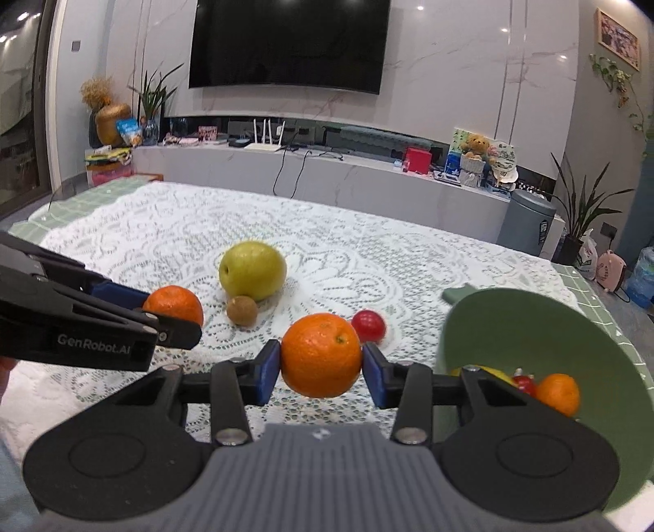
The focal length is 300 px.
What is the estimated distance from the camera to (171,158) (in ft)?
5.503

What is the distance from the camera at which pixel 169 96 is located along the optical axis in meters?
1.711

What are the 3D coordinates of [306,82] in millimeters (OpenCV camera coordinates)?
(-87, -1069, 1453)

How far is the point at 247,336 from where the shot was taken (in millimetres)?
260

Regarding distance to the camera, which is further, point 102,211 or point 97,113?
point 97,113

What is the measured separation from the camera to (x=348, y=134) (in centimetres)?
167.1

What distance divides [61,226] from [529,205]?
5.289 feet

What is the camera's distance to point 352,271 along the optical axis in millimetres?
375

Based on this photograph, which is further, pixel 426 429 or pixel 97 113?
pixel 97 113

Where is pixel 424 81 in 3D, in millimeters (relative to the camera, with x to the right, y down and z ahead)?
(564, -1066, 1374)

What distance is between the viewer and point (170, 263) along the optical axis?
1.130 ft

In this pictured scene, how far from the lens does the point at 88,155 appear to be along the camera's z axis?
63.48 inches

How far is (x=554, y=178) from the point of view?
55.53 inches

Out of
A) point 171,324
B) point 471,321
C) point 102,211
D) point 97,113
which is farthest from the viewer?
point 97,113

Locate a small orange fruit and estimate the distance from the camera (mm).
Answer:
(558, 394), 176 mm

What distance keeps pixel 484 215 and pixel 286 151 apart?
3.611ft

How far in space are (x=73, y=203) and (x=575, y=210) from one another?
2208 mm

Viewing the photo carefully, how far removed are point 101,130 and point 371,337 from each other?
2.466 m
